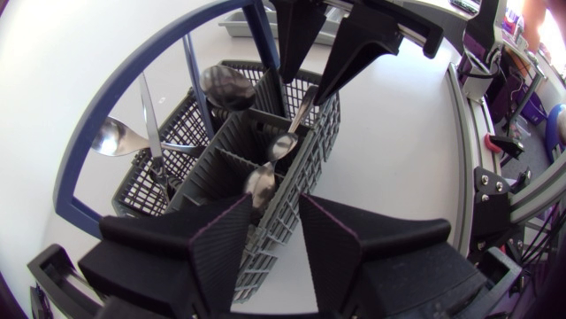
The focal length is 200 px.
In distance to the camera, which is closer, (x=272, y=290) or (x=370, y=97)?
(x=272, y=290)

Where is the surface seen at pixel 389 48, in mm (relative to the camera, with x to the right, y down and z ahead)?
(77, -64, 107)

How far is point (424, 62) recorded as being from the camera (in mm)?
352

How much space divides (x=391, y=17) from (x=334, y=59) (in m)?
0.051

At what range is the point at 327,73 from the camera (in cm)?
13.5

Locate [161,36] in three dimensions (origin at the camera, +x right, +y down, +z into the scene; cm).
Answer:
(-6.3, -5.9, 8.6)

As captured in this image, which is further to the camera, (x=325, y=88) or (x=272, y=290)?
(x=272, y=290)

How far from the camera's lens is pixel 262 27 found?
161mm

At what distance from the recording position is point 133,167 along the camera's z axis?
0.563 ft

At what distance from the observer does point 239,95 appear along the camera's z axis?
0.141 meters

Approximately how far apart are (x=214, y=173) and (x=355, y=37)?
0.159 m

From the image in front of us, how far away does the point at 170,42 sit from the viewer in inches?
3.57

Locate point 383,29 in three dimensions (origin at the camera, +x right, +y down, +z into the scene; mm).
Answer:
(68, -71, 97)

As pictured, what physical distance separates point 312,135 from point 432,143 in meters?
0.239

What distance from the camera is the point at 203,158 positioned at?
0.543 feet

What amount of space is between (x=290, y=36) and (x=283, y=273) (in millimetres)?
243

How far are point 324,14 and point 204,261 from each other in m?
0.195

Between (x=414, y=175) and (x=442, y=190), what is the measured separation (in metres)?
0.055

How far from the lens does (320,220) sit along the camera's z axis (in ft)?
0.235

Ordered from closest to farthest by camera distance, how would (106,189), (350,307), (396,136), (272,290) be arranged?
(350,307) → (272,290) → (396,136) → (106,189)

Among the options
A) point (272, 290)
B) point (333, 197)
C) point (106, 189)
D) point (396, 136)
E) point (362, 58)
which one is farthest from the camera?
point (106, 189)

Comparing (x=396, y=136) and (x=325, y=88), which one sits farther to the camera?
(x=396, y=136)

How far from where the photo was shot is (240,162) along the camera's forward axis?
0.169 meters
